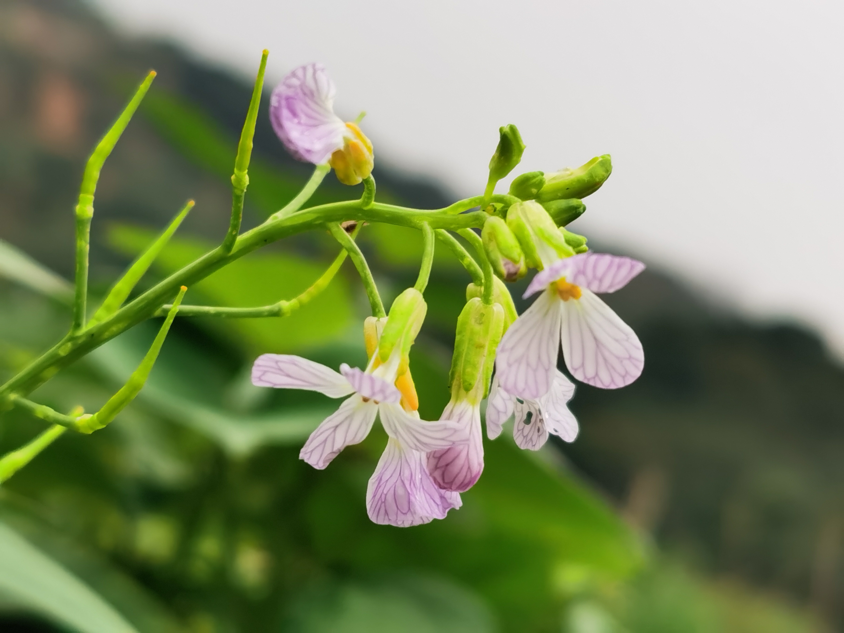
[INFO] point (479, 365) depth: 10.6 centimetres
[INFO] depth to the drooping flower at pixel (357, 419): 10.3 centimetres
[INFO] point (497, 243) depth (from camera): 9.9 centimetres
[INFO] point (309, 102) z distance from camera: 10.1 centimetres
